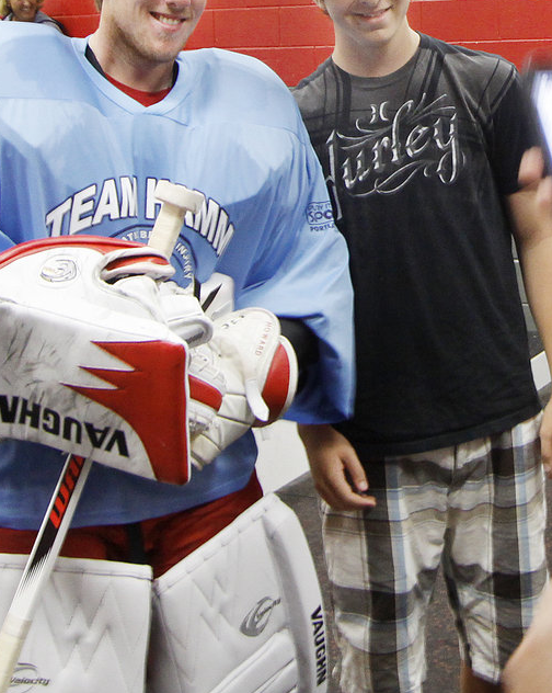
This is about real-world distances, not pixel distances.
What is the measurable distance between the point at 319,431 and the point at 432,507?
0.23 m

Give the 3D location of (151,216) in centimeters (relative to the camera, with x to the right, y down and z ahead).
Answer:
(-15, -16, 132)

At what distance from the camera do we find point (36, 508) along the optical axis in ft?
4.12

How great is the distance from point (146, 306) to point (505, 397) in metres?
0.80

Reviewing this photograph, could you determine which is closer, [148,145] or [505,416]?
[148,145]

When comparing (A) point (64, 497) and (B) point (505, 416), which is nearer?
(A) point (64, 497)

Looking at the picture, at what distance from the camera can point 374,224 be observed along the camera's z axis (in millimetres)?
1669

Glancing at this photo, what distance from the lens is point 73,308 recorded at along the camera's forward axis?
1.07 metres

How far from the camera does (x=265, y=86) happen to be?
148cm

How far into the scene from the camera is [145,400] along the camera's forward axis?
3.54ft

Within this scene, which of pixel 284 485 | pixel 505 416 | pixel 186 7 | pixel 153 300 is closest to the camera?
pixel 153 300

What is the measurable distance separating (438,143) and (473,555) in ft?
2.16

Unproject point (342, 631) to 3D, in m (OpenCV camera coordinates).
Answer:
(0.11, 0.47, 1.81)

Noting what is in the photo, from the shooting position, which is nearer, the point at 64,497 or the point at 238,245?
the point at 64,497

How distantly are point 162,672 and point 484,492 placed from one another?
0.66 m

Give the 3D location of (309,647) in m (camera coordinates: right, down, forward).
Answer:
(0.04, 0.39, 1.44)

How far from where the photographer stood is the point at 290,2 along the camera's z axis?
4.91m

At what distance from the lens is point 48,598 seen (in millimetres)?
1212

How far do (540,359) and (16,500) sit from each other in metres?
3.64

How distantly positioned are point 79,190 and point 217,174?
0.18 meters

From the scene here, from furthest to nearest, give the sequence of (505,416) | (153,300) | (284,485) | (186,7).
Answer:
(284,485), (505,416), (186,7), (153,300)

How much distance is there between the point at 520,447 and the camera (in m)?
1.74

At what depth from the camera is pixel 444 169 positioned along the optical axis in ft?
5.49
